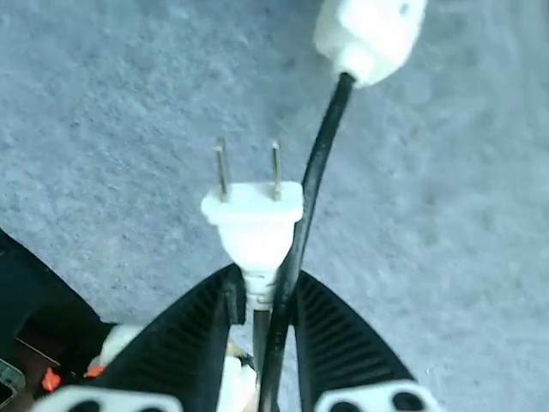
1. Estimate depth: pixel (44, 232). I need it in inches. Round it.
That's 8 in.
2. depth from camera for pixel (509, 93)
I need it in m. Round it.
Close to 0.17 m.
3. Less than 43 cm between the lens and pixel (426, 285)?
yes
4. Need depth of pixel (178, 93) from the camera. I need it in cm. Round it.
I'd estimate 17 cm.
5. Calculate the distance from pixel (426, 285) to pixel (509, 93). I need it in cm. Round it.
It's about 11 cm.
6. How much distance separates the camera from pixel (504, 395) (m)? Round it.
The camera is 0.27 m from pixel (504, 395).
